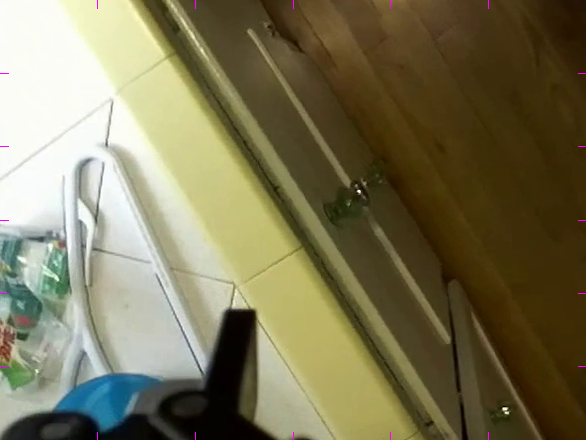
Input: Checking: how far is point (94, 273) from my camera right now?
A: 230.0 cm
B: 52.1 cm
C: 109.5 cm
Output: B
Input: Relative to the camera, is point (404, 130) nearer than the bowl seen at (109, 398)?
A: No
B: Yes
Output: A
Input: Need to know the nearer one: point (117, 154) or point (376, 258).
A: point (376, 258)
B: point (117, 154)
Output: B
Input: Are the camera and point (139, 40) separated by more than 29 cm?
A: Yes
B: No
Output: A
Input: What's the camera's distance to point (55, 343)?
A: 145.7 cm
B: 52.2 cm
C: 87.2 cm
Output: B
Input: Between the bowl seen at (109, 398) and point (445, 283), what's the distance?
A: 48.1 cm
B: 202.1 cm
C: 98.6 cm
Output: C
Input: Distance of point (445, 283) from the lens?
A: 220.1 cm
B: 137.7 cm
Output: B
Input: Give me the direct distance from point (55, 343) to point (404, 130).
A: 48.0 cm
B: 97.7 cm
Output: B
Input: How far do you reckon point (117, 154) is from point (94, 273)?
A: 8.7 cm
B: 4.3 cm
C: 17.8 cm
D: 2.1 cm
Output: A
